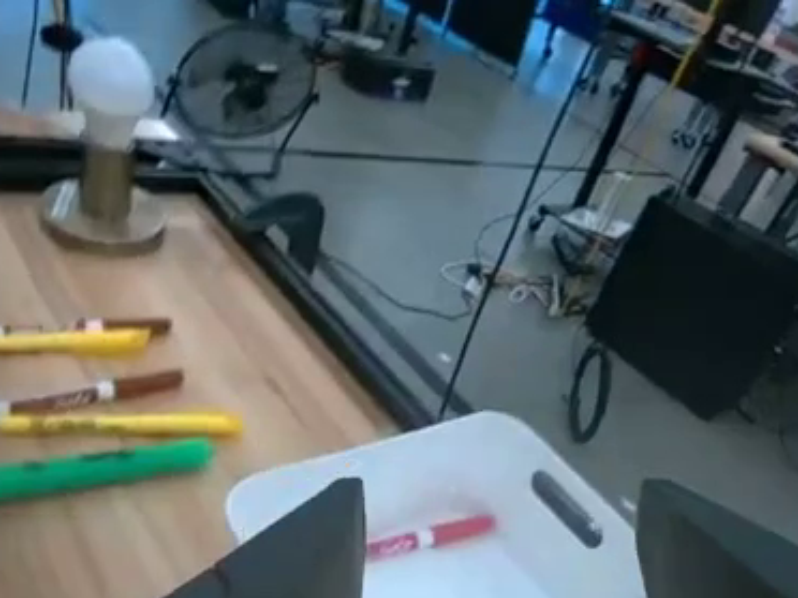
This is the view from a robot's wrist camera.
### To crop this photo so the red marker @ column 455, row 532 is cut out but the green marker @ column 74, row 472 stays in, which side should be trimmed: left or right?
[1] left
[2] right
2

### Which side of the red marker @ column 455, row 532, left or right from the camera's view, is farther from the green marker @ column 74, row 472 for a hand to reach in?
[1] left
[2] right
2

